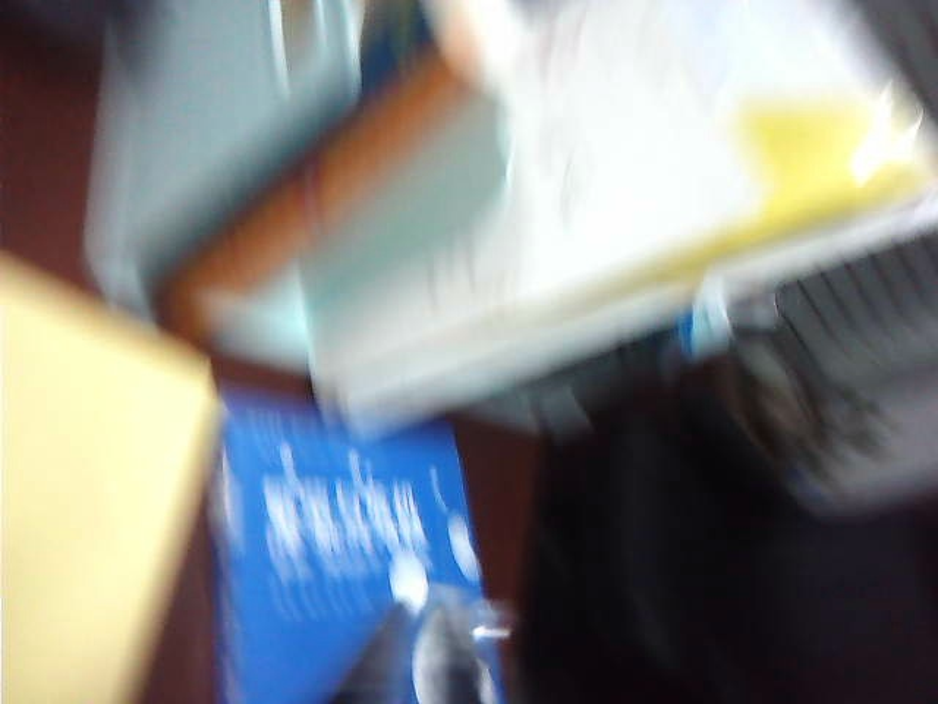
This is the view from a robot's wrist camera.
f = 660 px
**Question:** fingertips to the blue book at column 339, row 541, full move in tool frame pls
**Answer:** 0.064m to the left / 0.165m down / 0.181m forward

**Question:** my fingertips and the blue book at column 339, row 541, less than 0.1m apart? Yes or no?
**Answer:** no

